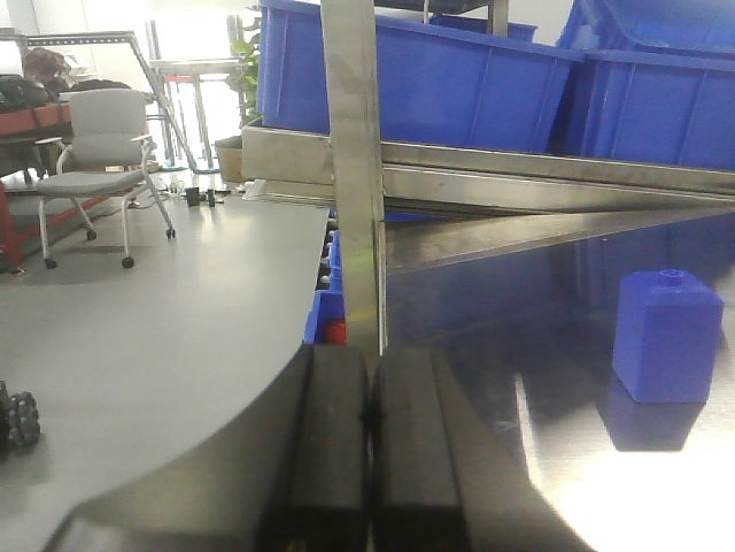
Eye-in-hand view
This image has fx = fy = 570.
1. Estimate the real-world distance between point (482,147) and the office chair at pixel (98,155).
about 276.8cm
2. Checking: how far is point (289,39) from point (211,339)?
about 141.7cm
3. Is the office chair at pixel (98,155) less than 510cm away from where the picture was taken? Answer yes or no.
yes
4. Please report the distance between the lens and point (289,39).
about 76.2cm
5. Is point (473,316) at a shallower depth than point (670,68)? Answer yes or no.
yes
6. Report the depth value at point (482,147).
about 85.3cm
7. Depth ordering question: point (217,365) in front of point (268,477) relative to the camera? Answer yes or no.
no
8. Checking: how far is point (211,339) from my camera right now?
about 198.3cm
